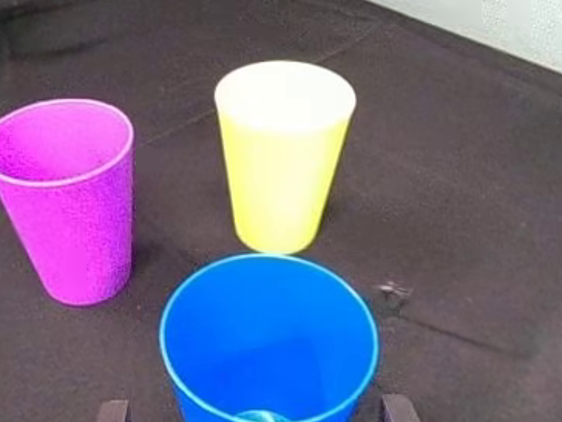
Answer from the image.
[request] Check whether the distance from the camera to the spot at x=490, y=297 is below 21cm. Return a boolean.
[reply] False
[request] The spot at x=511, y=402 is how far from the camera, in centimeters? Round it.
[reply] ~26cm
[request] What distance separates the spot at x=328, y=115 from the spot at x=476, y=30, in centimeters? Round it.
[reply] ~62cm
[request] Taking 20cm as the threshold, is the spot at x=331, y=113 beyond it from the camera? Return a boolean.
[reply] True
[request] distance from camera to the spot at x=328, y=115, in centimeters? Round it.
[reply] ~28cm
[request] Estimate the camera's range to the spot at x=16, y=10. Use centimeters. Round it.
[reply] ~54cm
